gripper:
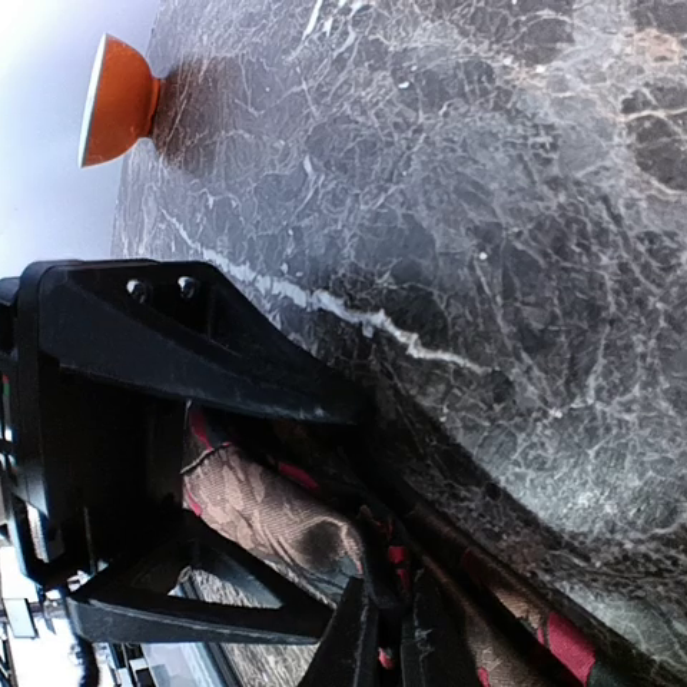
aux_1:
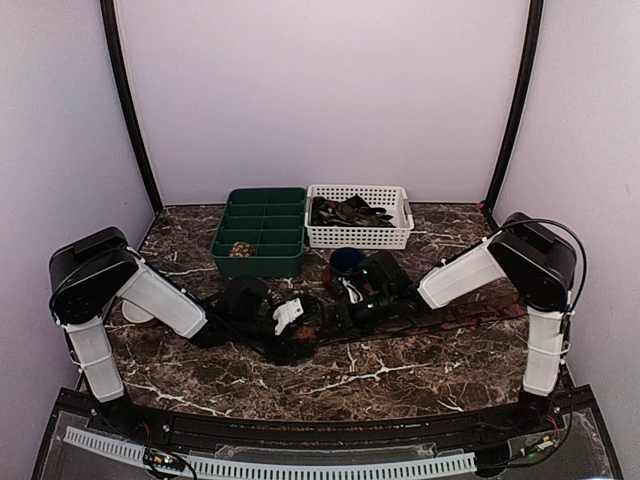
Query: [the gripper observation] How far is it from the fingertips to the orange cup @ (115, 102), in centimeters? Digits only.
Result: 37.8
